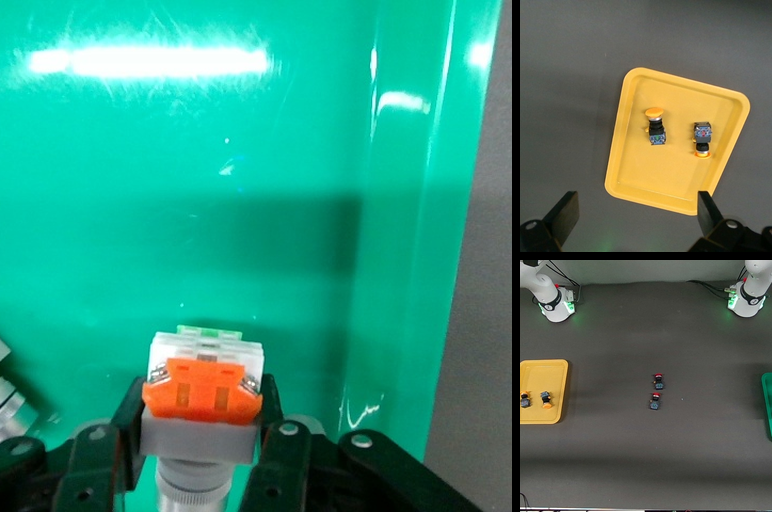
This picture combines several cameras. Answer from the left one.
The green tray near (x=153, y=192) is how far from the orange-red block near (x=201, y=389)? 7.5 centimeters.
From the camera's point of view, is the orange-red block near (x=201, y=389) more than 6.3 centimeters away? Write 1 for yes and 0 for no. 1
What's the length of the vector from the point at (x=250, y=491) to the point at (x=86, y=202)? 11.8 centimeters.
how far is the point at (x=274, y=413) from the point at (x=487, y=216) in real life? 10.8 centimeters.
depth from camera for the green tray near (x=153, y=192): 15.6 centimeters.
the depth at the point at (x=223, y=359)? 12.9 centimeters.
